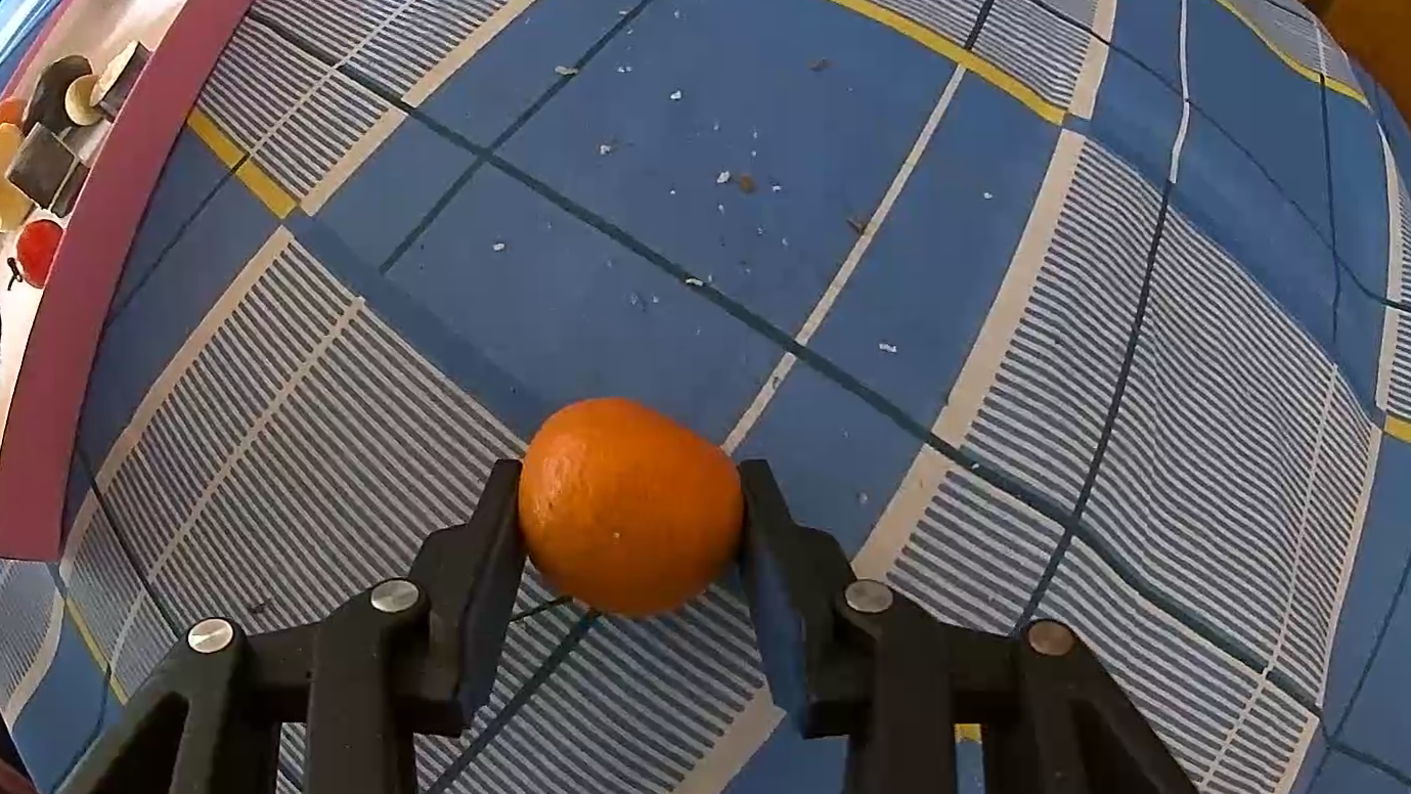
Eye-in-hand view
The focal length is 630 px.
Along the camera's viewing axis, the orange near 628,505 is 9 cm out.
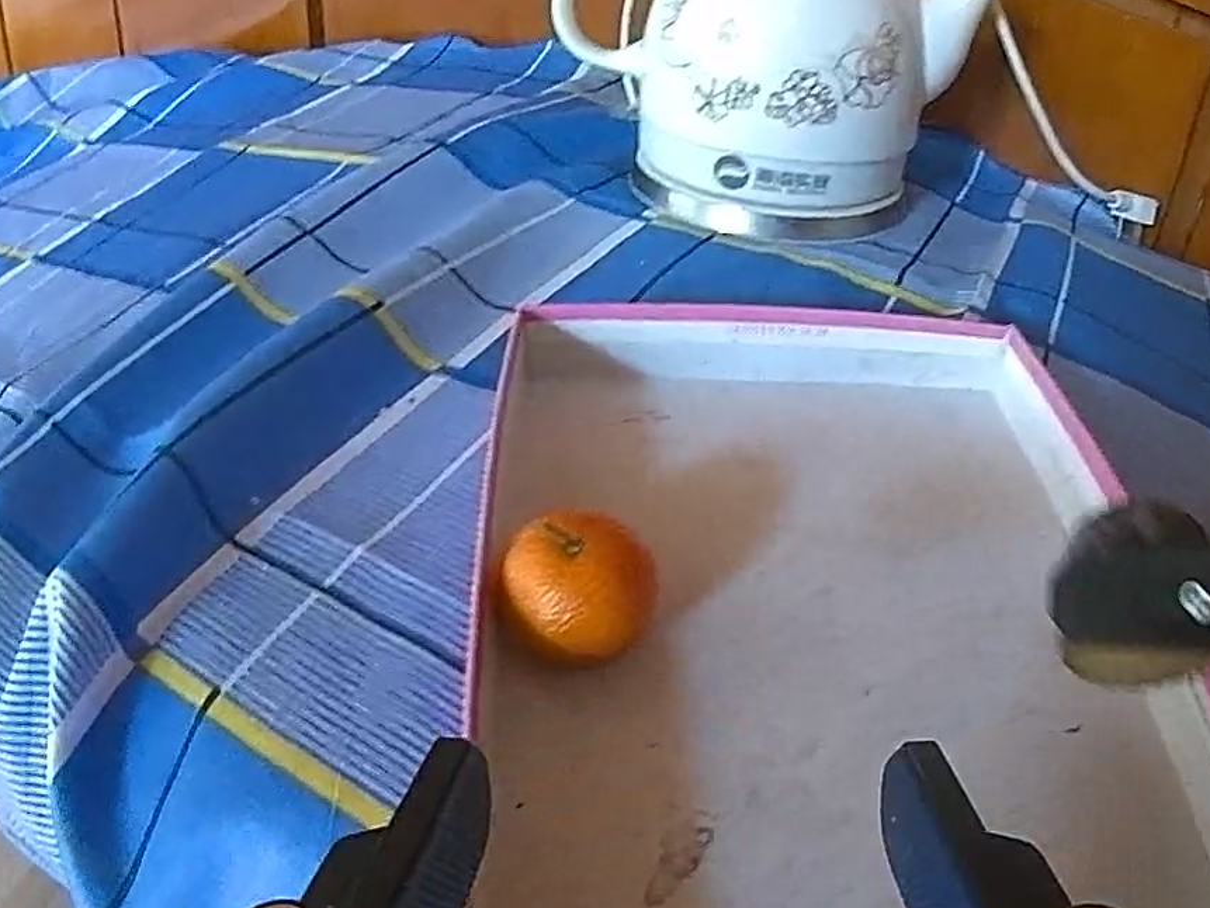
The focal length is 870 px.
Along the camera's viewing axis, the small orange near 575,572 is 20 cm out.
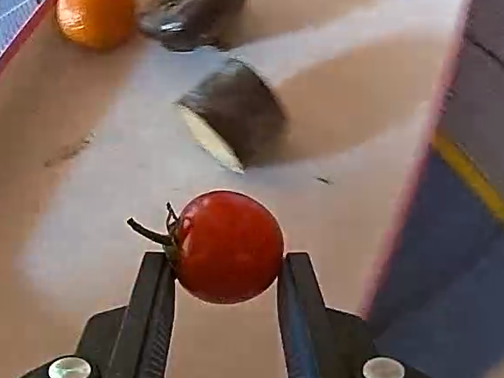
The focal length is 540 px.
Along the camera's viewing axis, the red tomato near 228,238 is 12 cm out.
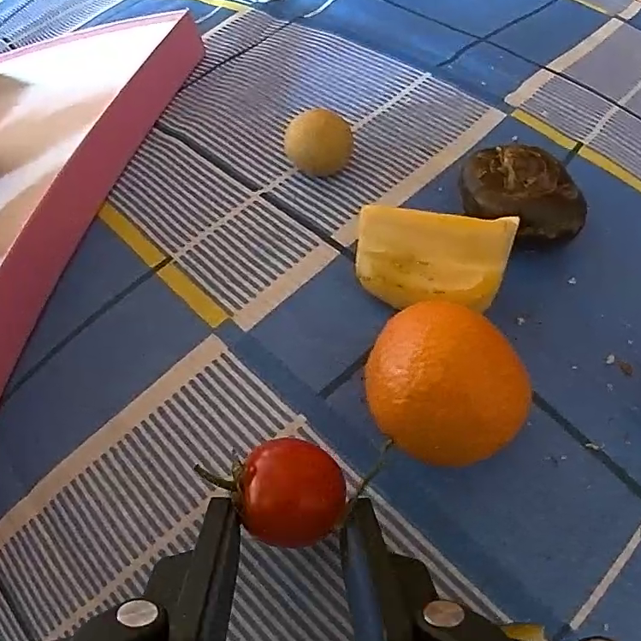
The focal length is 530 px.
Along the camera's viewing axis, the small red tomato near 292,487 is 11 cm out.
